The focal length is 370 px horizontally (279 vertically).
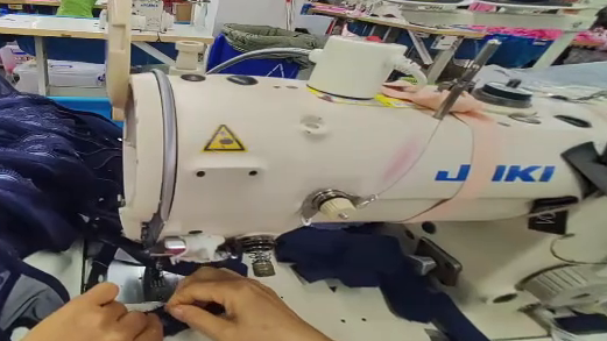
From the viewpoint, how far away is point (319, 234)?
1.349ft

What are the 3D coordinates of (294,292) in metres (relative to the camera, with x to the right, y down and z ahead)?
(-0.013, 0.149, 0.375)

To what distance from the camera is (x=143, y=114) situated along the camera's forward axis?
0.160 meters

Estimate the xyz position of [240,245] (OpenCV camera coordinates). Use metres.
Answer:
(-0.042, 0.067, 0.257)

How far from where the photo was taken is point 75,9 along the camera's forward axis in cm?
219.3

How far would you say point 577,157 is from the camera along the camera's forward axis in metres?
0.276

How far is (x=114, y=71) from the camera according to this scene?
192mm

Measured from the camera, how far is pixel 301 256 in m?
0.397

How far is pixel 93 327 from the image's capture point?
0.202 meters

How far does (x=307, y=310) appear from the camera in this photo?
363mm

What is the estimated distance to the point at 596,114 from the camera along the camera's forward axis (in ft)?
1.021
